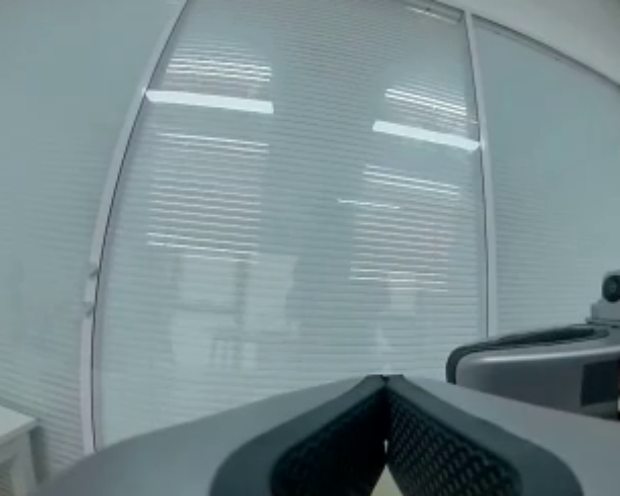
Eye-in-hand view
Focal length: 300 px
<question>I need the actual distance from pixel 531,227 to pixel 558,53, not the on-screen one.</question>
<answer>100.0 cm</answer>
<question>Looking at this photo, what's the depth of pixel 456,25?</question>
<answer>96.4 cm</answer>
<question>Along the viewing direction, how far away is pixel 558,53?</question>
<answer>99.1 cm</answer>
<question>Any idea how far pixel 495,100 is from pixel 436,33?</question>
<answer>35.5 cm</answer>
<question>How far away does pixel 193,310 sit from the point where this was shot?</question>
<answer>77.3 cm</answer>
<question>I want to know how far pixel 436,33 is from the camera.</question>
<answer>94.6 cm</answer>
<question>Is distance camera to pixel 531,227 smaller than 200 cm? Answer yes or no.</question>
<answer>yes</answer>
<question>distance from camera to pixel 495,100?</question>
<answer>91.1 cm</answer>
